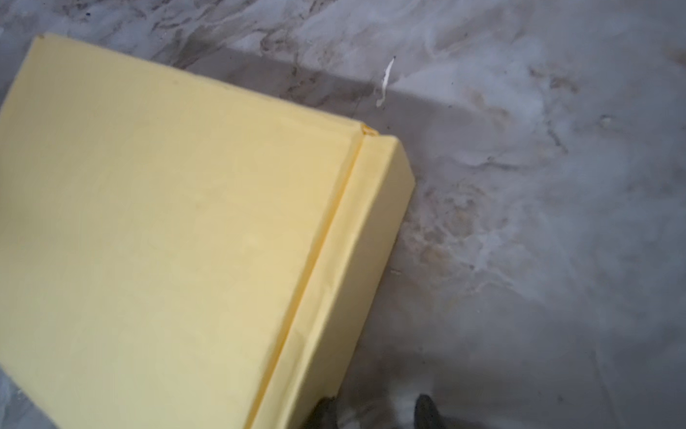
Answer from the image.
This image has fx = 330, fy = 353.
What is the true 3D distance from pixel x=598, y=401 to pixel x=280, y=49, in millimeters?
169 mm.
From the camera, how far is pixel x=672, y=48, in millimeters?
86 mm.
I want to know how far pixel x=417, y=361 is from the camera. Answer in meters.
0.100 m.
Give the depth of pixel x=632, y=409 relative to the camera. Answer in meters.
0.074 m.
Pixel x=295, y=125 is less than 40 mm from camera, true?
No.
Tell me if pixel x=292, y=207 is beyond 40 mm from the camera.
Yes.
